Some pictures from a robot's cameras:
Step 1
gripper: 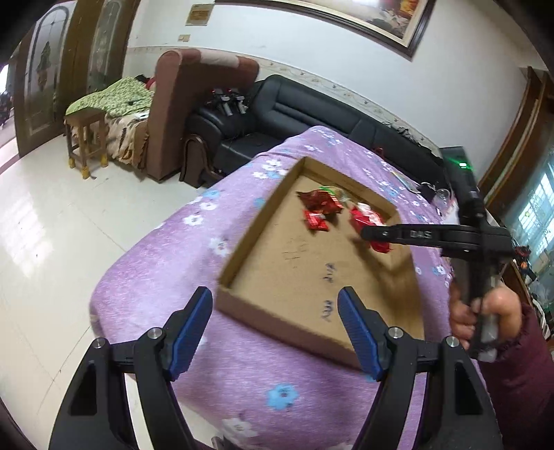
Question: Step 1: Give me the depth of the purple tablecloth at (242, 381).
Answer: 12.0 cm.

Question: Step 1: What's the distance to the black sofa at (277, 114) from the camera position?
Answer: 142.4 cm.

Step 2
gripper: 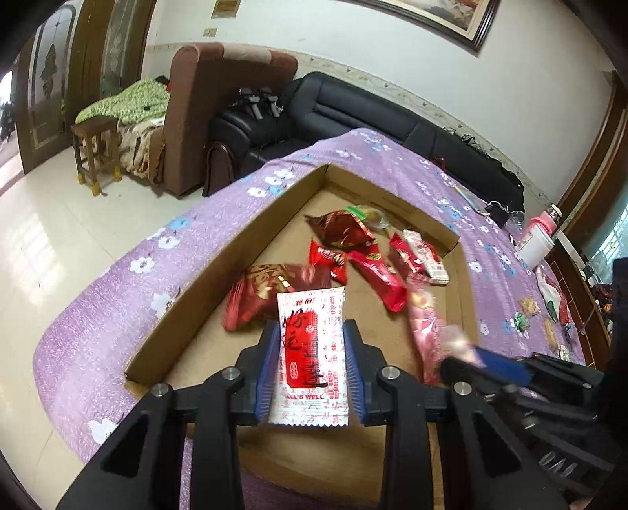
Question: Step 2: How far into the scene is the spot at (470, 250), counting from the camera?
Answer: 35.0 cm.

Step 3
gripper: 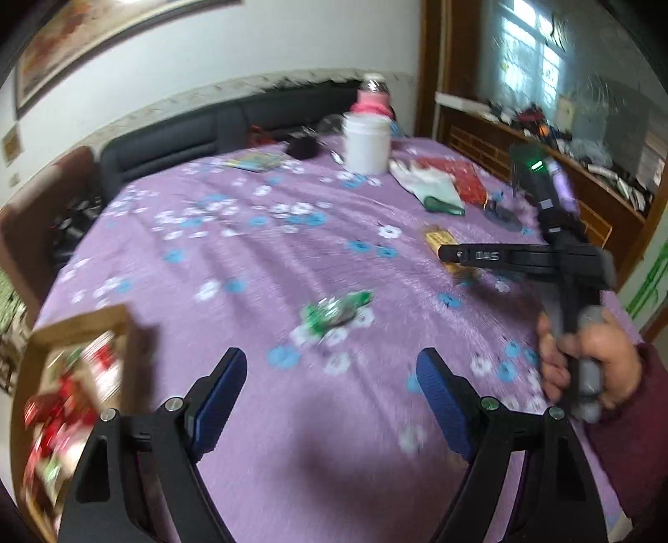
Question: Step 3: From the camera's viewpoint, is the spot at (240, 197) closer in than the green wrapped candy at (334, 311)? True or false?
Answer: False.

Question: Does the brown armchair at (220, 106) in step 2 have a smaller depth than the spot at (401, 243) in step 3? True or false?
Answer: False.

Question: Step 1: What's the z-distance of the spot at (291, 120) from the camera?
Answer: 141.5 cm.

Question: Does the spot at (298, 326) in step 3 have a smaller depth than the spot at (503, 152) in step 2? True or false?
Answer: True.

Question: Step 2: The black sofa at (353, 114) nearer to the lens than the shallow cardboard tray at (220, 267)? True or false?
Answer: False.

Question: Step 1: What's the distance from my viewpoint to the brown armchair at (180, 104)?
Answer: 99.5 cm.

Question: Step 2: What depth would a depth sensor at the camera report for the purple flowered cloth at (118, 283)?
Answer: 12.9 cm.

